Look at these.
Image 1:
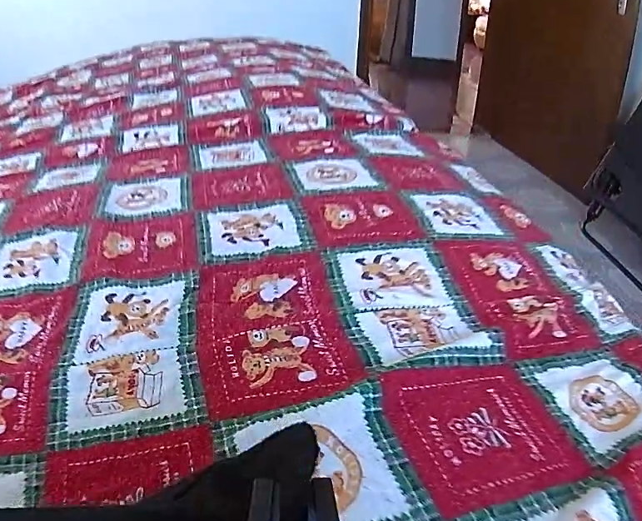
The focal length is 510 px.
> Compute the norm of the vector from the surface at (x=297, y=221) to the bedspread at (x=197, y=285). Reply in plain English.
I get 12 cm.
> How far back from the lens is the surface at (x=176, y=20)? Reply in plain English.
About 194 cm from the camera.
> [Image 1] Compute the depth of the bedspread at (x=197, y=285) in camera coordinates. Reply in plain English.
Maybe 37 cm.
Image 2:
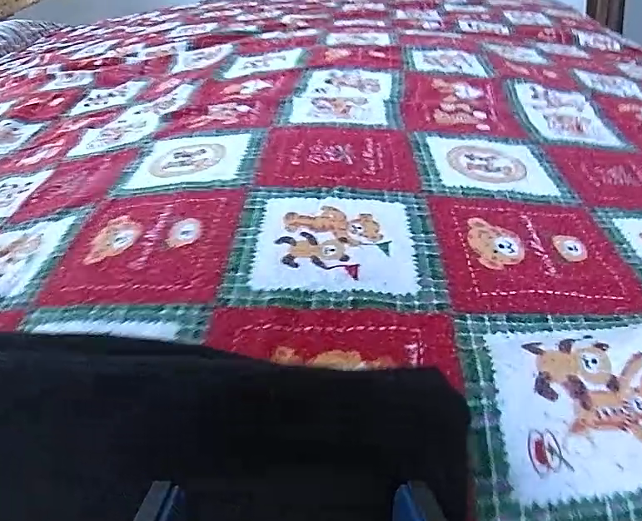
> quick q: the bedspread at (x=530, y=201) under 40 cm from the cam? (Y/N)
Y.
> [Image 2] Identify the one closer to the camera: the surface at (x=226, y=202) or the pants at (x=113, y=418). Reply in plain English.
I'd say the pants at (x=113, y=418).
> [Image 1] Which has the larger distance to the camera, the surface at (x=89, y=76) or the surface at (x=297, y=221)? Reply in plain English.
The surface at (x=89, y=76) is farther.
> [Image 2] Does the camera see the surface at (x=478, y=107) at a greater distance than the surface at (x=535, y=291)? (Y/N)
Y.
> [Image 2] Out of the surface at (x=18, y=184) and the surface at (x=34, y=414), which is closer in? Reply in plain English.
The nearer one is the surface at (x=34, y=414).
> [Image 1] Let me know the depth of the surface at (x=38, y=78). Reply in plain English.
I'd estimate 110 cm.
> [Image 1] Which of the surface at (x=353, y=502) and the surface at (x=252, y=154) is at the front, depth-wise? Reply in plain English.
The surface at (x=353, y=502) sits closer.
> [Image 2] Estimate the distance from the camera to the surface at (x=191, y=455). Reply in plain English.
Around 13 cm.
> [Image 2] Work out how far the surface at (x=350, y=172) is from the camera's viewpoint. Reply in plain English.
It's 30 cm away.
